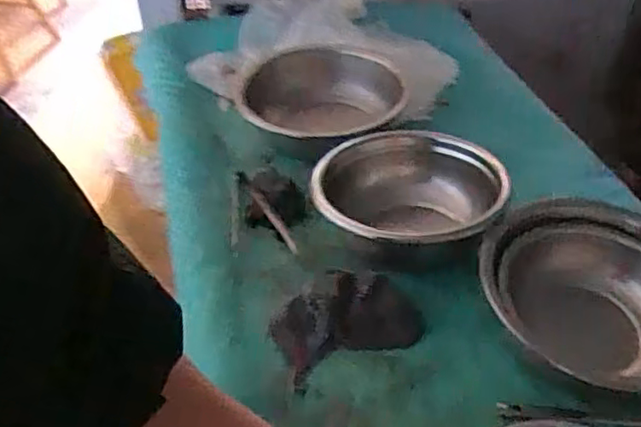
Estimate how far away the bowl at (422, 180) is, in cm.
105.9
